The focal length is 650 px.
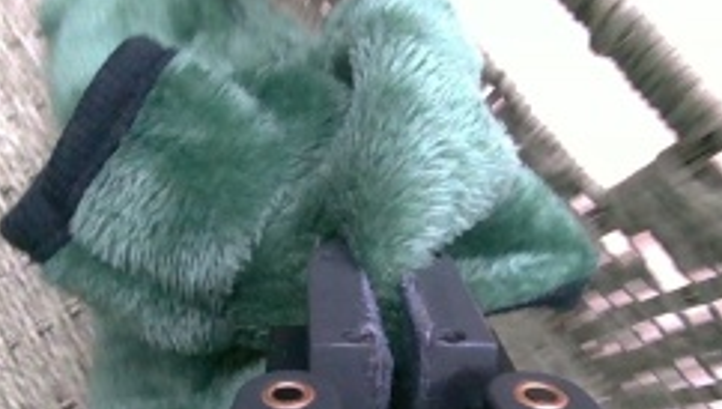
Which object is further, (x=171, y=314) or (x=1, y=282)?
(x=1, y=282)

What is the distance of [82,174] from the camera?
11.5cm

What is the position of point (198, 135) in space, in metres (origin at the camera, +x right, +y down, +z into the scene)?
(-0.031, -0.013, 0.121)

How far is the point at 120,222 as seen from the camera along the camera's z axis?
114mm

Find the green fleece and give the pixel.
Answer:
(281, 147)

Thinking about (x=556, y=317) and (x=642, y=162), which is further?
(x=556, y=317)

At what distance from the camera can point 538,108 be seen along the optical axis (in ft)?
0.62

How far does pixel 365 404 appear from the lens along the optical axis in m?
0.08

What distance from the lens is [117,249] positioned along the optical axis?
0.371ft

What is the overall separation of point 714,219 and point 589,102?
14.1 cm

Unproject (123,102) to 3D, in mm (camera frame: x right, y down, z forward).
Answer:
(-43, -18, 117)

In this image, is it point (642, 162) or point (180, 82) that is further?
point (642, 162)

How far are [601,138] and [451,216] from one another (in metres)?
0.20

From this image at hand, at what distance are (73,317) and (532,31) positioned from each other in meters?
0.22

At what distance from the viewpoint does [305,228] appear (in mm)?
115

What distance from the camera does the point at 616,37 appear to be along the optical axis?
0.14 meters

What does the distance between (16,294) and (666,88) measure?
19.5cm

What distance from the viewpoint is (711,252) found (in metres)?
0.16
